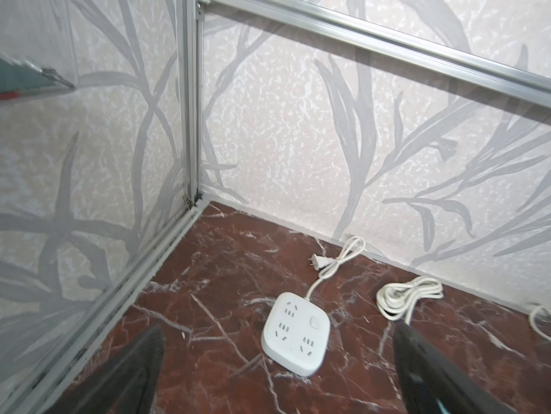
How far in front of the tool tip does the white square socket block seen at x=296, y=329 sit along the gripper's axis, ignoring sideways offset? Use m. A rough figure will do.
approx. 0.19 m
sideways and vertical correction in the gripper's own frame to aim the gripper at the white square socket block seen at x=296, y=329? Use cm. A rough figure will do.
right 3 cm, down 24 cm
